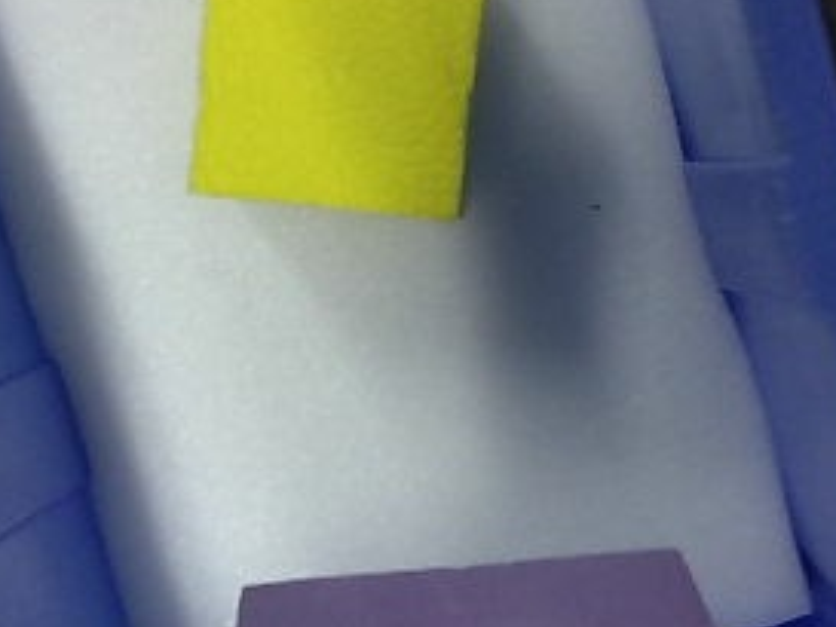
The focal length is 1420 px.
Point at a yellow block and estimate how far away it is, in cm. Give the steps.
Pixel: (341, 25)
Endpoints: (203, 51), (472, 75)
Span in pixels = sqrt((472 - 203)^2 + (75 - 51)^2) = 270 px
True span: about 5.8 cm
Depth = focal length * true span / span in pixels = 1420 * 5.8 / 270 = 30.5 cm
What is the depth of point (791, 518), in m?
0.357
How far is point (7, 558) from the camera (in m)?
0.319
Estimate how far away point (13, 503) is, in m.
0.328
